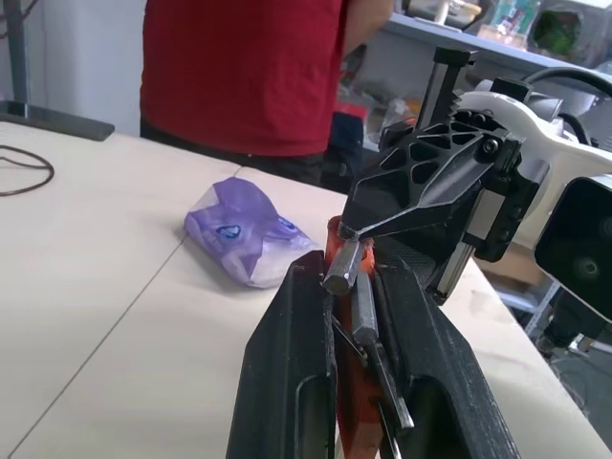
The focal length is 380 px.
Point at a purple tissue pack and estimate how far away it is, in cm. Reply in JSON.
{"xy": [247, 241], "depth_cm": 34.0}
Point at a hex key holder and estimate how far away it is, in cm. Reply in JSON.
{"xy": [346, 382], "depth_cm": 6.8}
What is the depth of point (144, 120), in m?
0.705
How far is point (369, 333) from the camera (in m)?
0.066
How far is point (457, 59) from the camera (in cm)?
14.3
